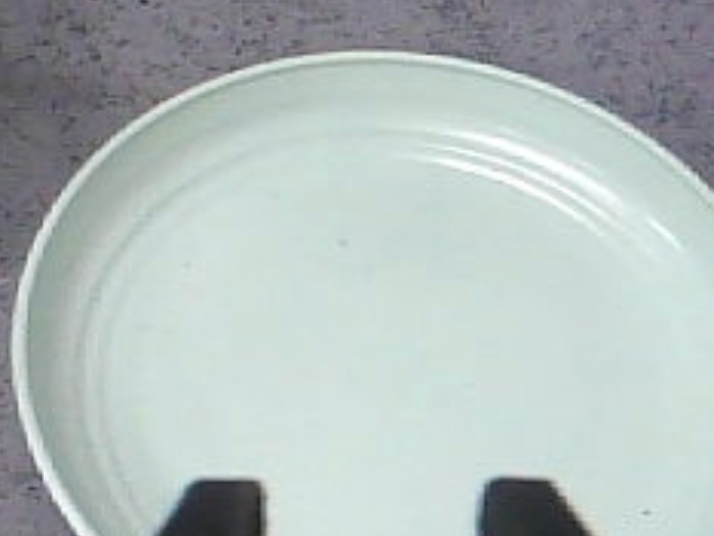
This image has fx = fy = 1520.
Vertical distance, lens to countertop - 332 mm
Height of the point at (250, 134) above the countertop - 19 mm
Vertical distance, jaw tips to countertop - 222 mm
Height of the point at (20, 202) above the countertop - 0 mm
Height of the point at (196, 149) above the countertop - 20 mm
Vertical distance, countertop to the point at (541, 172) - 19 mm
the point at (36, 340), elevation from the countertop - 25 mm
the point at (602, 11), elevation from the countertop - 0 mm
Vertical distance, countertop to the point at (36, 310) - 26 mm
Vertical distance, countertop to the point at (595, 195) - 20 mm
